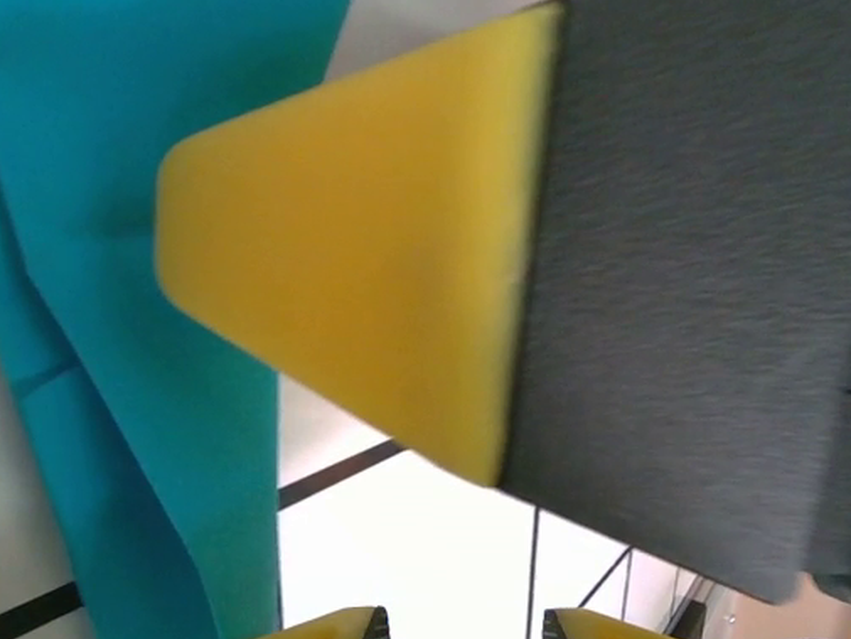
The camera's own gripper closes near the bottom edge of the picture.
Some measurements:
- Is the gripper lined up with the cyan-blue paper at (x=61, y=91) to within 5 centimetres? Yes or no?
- No.
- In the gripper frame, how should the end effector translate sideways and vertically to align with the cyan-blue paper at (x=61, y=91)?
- 4.4 centimetres to the left; 7.0 centimetres up.
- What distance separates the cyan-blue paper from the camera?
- 7.1 centimetres.
